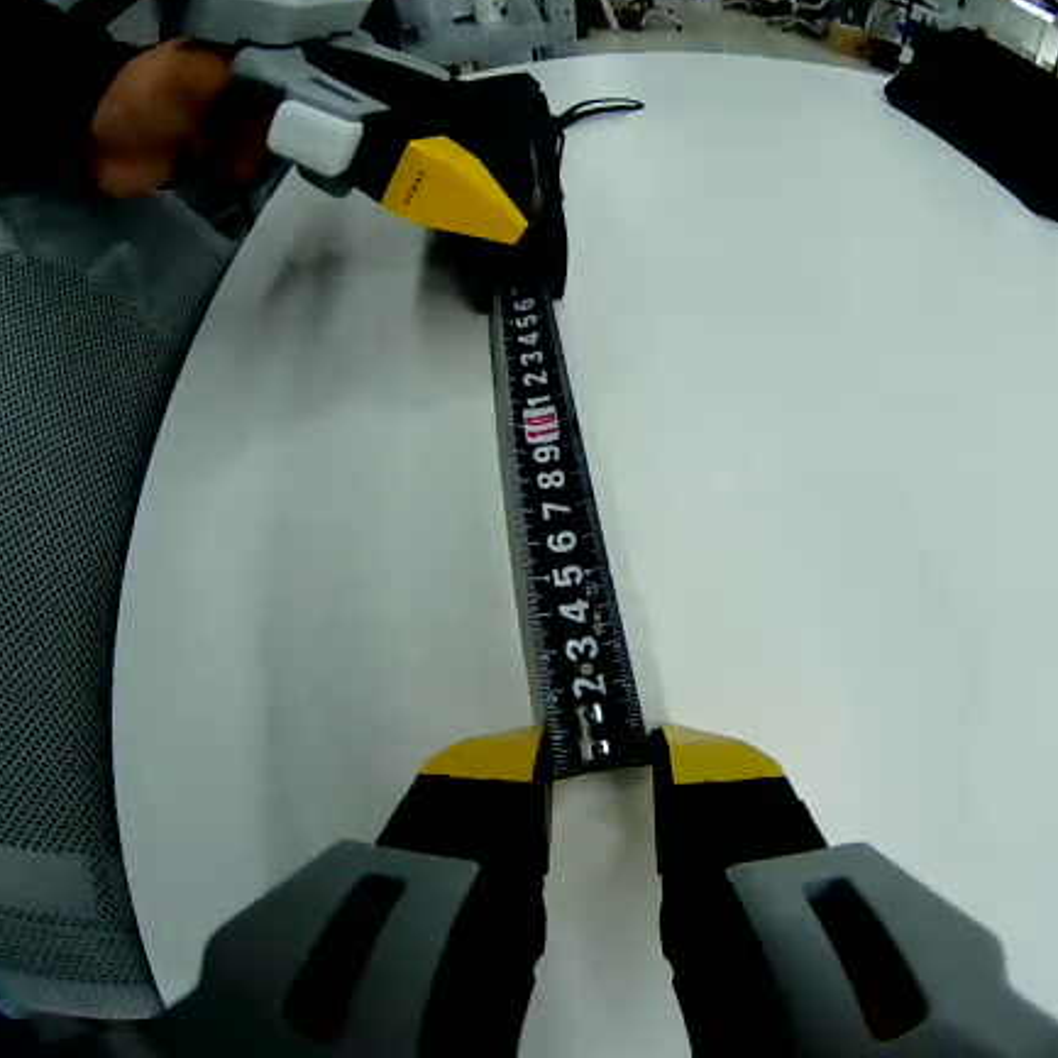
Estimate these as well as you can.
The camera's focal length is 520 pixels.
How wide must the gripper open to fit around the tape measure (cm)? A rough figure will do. approx. 2 centimetres
